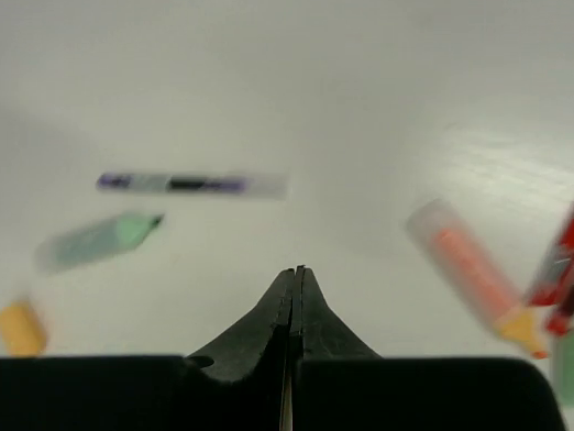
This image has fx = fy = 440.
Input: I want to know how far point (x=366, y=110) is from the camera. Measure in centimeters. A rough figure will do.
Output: 27 cm from the camera.
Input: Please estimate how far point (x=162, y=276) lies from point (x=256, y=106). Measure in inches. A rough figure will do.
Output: I'd say 5 in.
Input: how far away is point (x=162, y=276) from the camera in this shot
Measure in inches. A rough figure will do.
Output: About 12 in.
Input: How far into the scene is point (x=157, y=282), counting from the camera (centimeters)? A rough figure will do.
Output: 30 cm or so.
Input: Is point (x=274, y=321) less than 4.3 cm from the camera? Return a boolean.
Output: false
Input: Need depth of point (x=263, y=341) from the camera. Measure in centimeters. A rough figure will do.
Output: About 9 cm from the camera.
